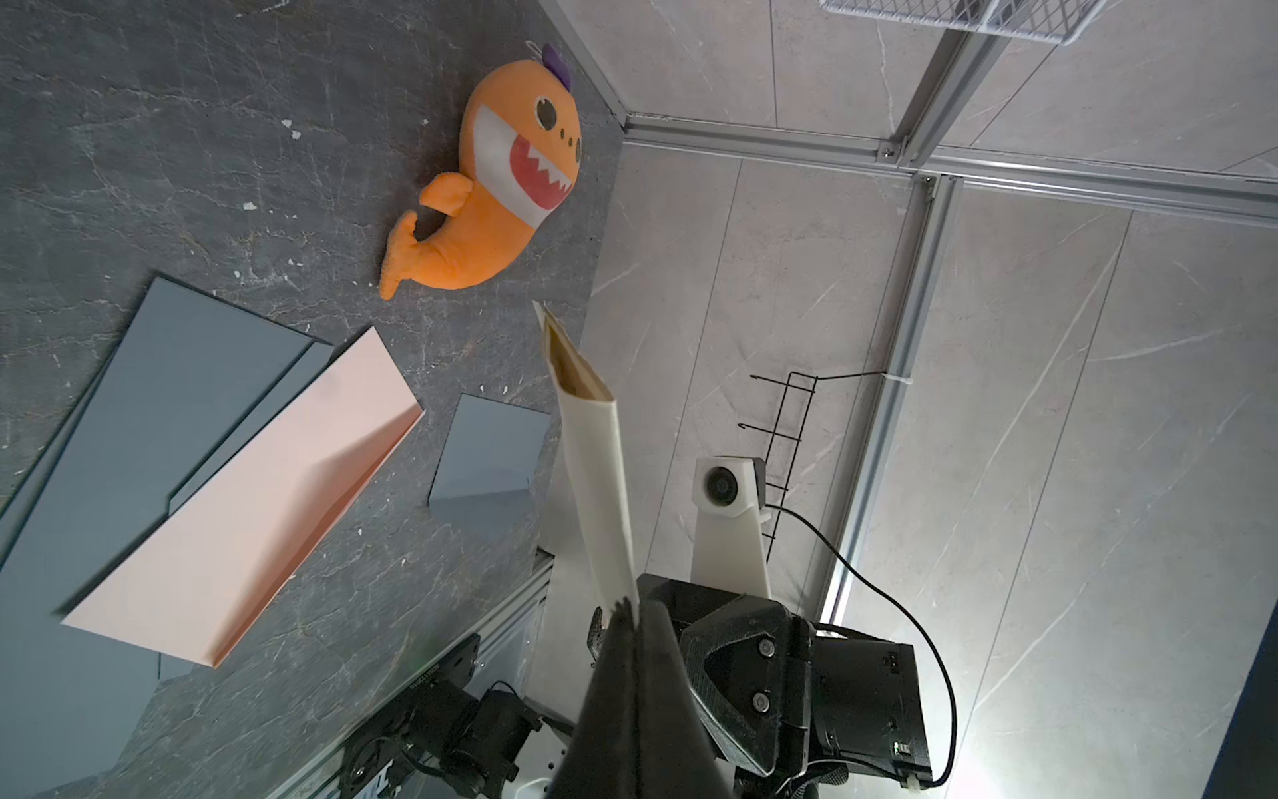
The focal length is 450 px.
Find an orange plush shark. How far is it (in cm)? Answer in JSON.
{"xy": [484, 194], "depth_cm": 38.0}
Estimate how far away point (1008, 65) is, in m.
0.44
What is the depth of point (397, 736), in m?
0.50
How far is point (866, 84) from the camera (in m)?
0.53
